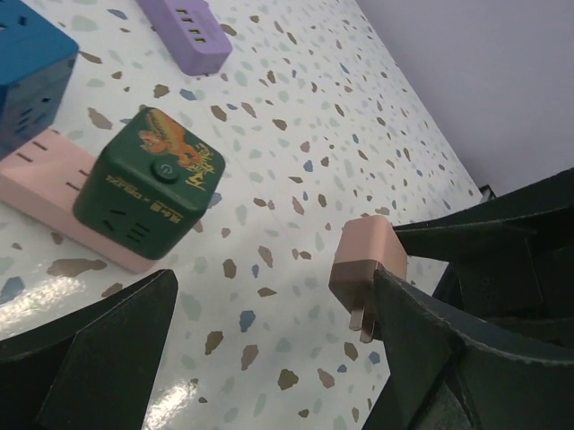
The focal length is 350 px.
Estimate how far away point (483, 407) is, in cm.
6.5
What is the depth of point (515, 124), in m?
0.650
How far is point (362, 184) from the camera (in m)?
0.447
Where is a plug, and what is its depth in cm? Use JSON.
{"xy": [369, 246], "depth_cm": 17.2}
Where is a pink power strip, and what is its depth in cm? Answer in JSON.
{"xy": [45, 174], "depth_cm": 19.5}
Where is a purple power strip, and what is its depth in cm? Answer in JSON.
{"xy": [188, 29], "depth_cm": 31.5}
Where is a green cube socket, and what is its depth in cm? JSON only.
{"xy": [148, 190], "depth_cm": 16.8}
